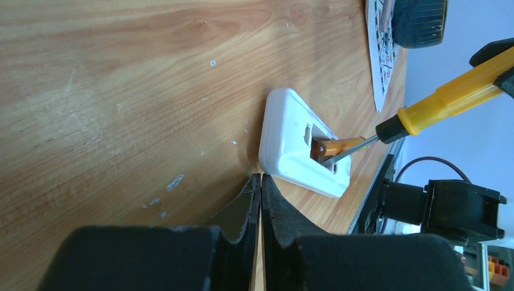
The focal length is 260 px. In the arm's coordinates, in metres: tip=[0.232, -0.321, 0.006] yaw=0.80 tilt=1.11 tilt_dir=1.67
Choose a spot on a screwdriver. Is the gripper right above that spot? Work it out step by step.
Screwdriver: pixel (471, 89)
Spot straight below the gripper: (253, 177)
Error right in the picture ≈ 0.052 m
Error up in the picture ≈ 0.051 m
Picture right, in the arm's axes = (cos(yaw), sin(yaw)) = (cos(0.80), sin(0.80)) = (0.697, 0.717)
Picture up, in the arm's axes = (-sin(yaw), cos(yaw)) = (-0.717, 0.697)
Move = error right × picture right + error up × picture up = 0.052 × (0.697, 0.717) + 0.051 × (-0.717, 0.697) = (0.000, 0.073) m
New position = tip + move = (0.232, -0.321) + (0.000, 0.073) = (0.232, -0.248) m
Length of the move = √(0.000² + 0.073²) = 0.073 m
Lined up (within 0.02 m)? 0.073 ≥ 0.02, so no
